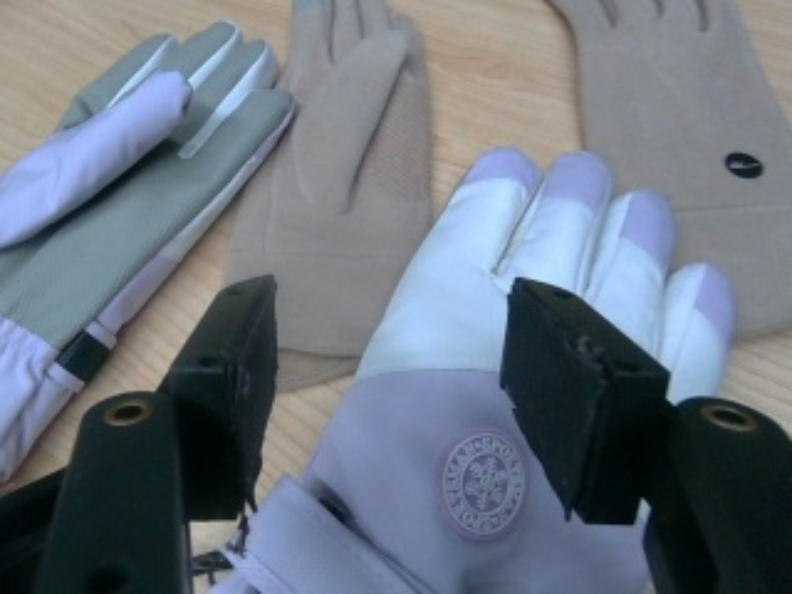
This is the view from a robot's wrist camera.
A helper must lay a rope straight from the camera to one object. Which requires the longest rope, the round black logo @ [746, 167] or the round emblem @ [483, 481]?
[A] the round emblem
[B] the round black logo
B
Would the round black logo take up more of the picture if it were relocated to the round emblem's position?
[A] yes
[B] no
A
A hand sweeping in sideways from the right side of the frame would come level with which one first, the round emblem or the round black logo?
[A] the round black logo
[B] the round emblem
A
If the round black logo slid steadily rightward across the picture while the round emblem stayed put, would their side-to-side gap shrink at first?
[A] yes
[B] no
B
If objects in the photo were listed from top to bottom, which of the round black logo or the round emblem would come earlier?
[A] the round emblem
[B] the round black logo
B
